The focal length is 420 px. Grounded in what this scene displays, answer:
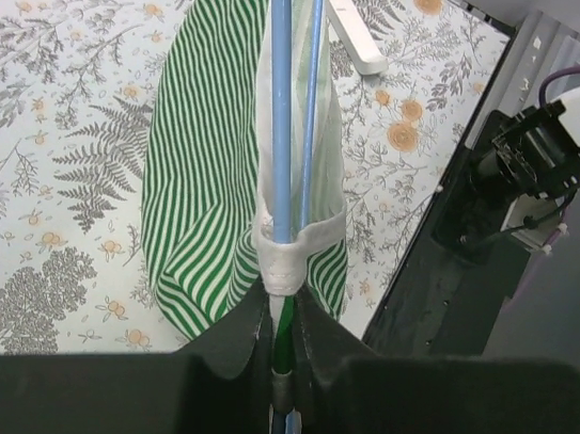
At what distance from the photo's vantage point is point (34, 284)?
39.6cm

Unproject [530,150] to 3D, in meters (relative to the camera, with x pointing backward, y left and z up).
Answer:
(-0.386, -0.221, 0.061)

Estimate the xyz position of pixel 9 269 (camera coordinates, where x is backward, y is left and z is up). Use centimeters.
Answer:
(-39.7, 27.2, -5.1)

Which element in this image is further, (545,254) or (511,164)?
(545,254)

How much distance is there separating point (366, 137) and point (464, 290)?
0.209m

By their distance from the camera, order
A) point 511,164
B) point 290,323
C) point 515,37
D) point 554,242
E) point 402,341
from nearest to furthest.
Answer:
1. point 290,323
2. point 511,164
3. point 402,341
4. point 554,242
5. point 515,37

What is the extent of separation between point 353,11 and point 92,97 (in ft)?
1.085

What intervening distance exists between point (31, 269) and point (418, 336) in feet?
1.302

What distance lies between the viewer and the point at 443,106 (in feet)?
1.755

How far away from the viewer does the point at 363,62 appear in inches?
20.19

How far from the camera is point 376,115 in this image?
51.4 cm

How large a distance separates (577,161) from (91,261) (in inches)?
18.03

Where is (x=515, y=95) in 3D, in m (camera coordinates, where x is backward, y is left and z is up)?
(-0.560, -0.299, 0.161)

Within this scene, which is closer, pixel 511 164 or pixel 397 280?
pixel 511 164

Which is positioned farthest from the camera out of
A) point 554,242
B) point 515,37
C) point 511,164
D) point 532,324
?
point 515,37

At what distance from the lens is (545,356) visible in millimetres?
458

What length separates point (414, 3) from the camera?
0.578m

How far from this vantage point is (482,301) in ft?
1.521

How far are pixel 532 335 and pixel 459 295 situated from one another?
3.75 inches

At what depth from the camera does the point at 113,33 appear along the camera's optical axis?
49.1cm

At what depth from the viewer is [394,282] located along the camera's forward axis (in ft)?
1.494

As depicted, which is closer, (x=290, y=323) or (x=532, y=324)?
(x=290, y=323)

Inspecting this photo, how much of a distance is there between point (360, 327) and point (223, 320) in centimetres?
36.0
